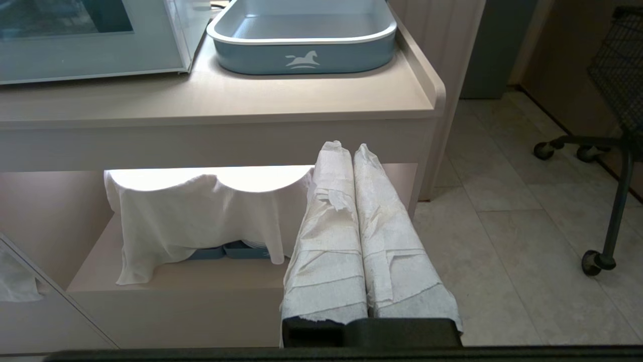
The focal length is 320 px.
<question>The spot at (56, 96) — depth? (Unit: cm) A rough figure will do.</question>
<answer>52</answer>
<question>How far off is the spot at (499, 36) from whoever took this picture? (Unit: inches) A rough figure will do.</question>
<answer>77</answer>
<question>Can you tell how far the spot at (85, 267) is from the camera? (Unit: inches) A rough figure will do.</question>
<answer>34</answer>
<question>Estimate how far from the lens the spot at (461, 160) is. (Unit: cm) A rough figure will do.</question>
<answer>171</answer>
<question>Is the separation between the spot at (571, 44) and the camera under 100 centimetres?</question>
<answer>nope</answer>
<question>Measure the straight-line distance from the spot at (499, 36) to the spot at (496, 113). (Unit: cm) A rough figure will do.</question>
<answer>46</answer>
